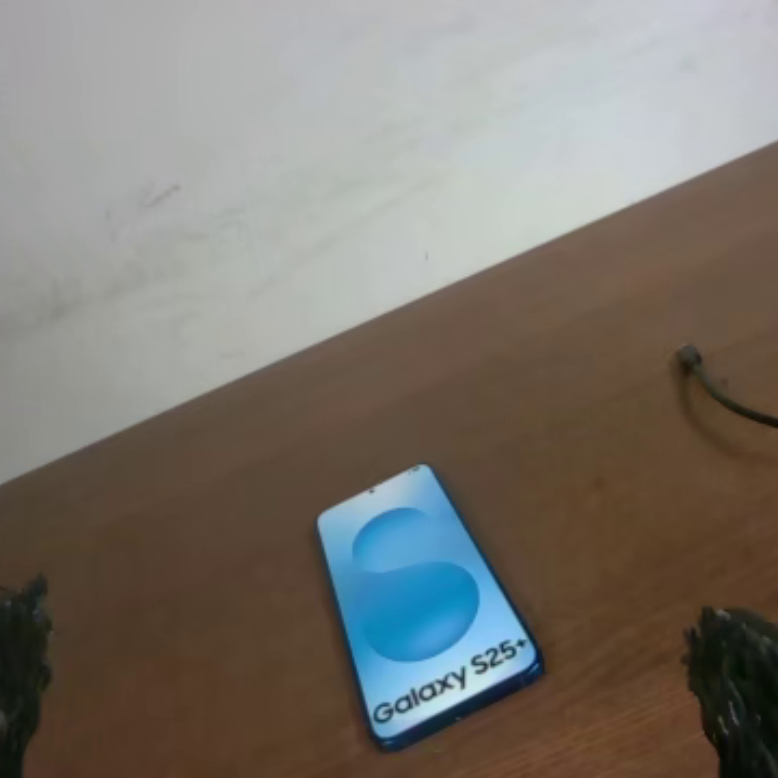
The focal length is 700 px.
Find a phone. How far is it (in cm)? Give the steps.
Position in the image: (437, 636)
Edges: (346, 639), (488, 566)
Apparent size = √((488 - 346)² + (639 - 566)²) = 160 px
True size ≈ 7.3 cm
Distance = focal length × true size / apparent size = 700 × 7.3 / 160 = 31.9 cm
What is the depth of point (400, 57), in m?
0.549
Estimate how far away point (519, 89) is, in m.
0.576
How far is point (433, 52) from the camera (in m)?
0.552
